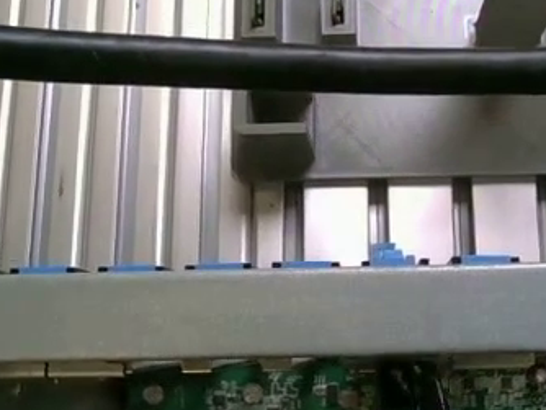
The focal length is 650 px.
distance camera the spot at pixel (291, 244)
Close to 30.3 centimetres.

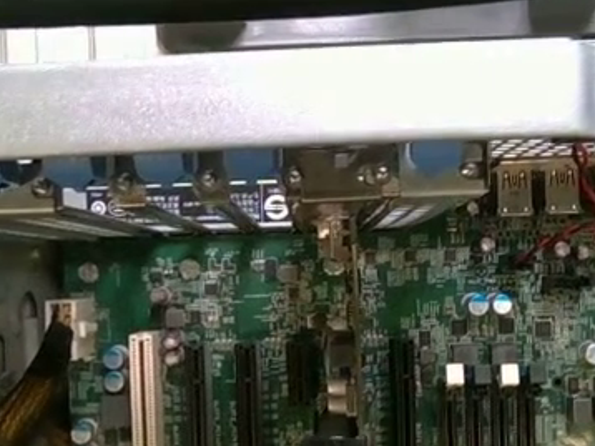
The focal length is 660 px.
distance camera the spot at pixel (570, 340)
Close to 26.1 centimetres.

